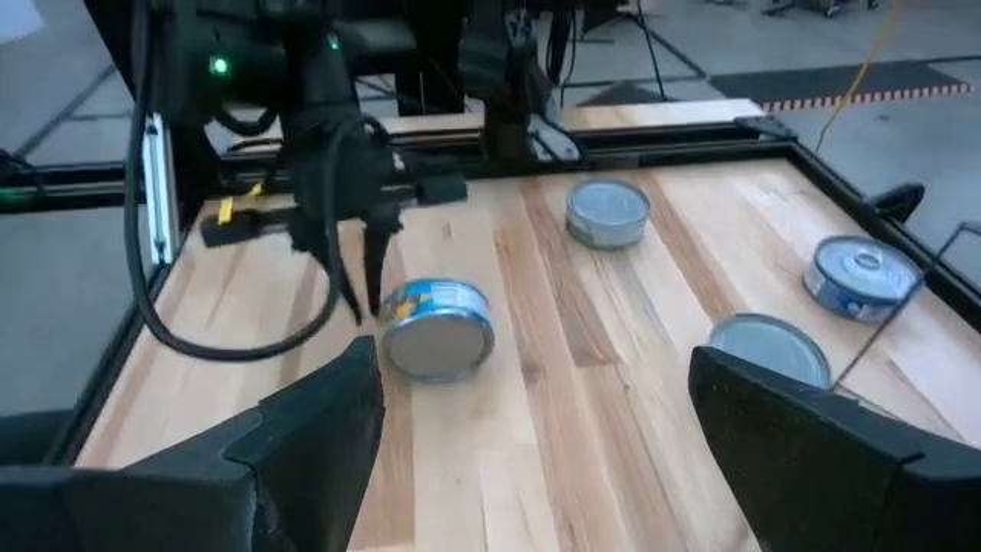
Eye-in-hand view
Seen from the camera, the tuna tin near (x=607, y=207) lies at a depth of 514 mm.
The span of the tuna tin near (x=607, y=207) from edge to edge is 82 mm.
